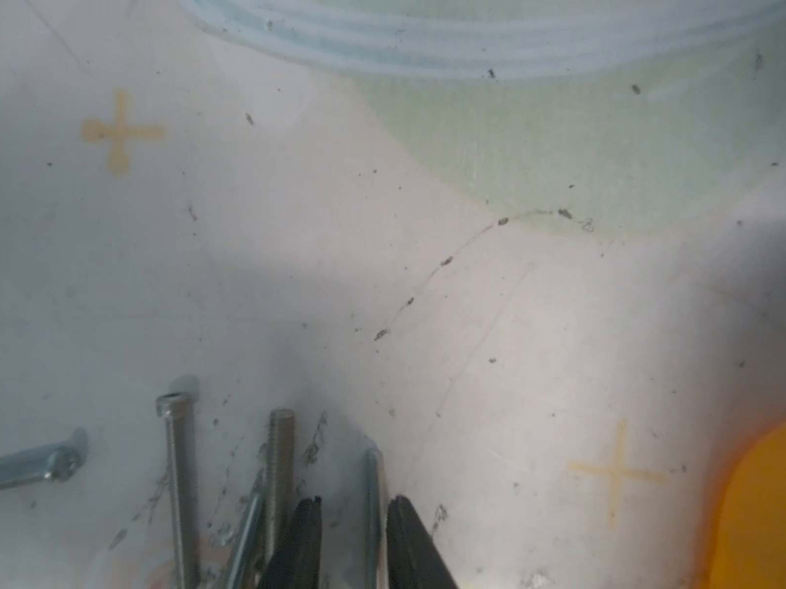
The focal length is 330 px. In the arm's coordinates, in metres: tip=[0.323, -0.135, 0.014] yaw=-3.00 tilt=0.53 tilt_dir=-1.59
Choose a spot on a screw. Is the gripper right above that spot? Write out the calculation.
Screw: pixel (175, 406)
Spot straight below the gripper: (352, 493)
Gap right in the picture ~ -0.051 m
Gap up in the picture ~ 0.026 m
Picture right, in the arm's axes = (cos(yaw), sin(yaw)) = (cos(-3.00), sin(-3.00)) = (-0.990, -0.141)
Picture up, in the arm's axes = (-sin(yaw), cos(yaw)) = (0.141, -0.990)
Move = gap right * picture right + gap up * picture up = -0.051 * (-0.990, -0.141) + 0.026 * (0.141, -0.990) = (0.054, -0.019) m
Goal = tip + move = (0.323, -0.135) + (0.054, -0.019) = (0.377, -0.154) m
Length of the move = sqrt(0.054**2 + (-0.019)**2) = 0.057 m
Lined up (within 0.02 m)? 0.057 >= 0.02, so no
